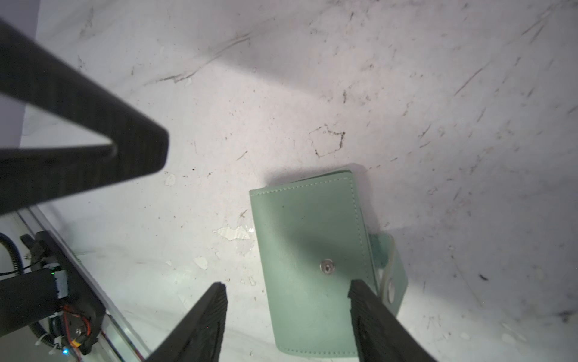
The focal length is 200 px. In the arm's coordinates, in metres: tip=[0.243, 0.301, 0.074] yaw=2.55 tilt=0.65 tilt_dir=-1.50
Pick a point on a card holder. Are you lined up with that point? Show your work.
Card holder: at (306, 238)
Spot straight below the gripper: (308, 268)
Error right in the image ≈ -0.002 m
Error up in the image ≈ 0.017 m
Image right, in the arm's axes = (cos(yaw), sin(yaw)) = (cos(2.55), sin(2.55)) = (-0.830, 0.558)
Image up, in the arm's axes = (-sin(yaw), cos(yaw)) = (-0.558, -0.830)
Move = error right × image right + error up × image up = -0.002 × (-0.830, 0.558) + 0.017 × (-0.558, -0.830) = (-0.008, -0.015) m
Goal = tip + move = (0.243, 0.301) + (-0.008, -0.015) = (0.235, 0.286) m
Distance to move = √((-0.008)² + (-0.015)²) = 0.017 m
Lined up (within 0.02 m)? 0.017 < 0.02, so yes
